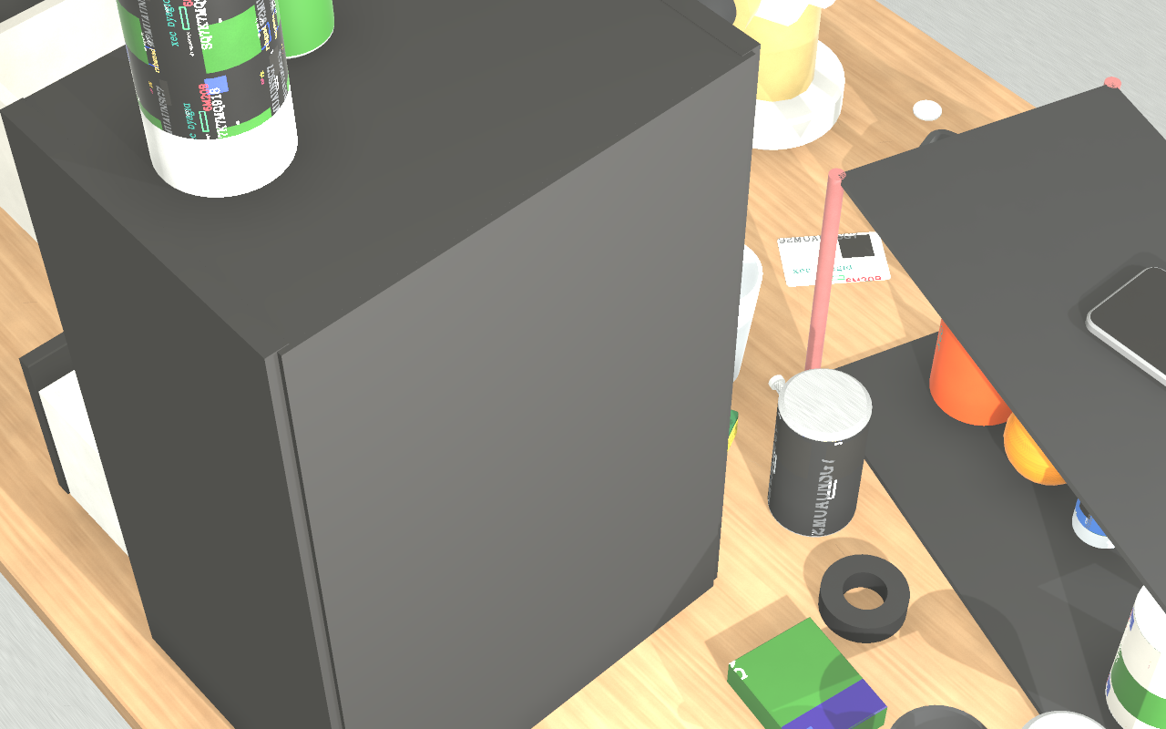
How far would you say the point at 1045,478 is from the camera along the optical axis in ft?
5.044

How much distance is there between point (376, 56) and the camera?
1129 mm

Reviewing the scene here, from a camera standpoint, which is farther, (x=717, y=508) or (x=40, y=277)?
(x=40, y=277)

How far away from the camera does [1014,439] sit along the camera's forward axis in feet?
5.048

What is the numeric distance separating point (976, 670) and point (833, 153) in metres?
0.524

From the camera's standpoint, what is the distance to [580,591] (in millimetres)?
1367

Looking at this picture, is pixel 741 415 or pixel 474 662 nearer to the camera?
pixel 474 662

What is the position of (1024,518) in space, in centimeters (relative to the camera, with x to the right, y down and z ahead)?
(32.6, 11.3, 154.7)

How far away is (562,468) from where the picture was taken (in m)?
1.251

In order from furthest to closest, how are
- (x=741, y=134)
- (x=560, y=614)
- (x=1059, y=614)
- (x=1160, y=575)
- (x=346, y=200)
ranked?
(x=1059, y=614) → (x=560, y=614) → (x=1160, y=575) → (x=741, y=134) → (x=346, y=200)

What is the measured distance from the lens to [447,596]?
124.5 centimetres

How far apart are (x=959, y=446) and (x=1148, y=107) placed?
1682 mm

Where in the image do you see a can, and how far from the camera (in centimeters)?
[818,451], 146.1 centimeters

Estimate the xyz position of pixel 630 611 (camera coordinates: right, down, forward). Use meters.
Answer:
(0.033, 0.170, 1.441)

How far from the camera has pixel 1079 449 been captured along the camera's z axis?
1.309m

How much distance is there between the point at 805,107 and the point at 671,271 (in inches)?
24.71

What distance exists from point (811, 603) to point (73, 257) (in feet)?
2.025

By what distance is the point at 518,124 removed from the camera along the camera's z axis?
1094mm
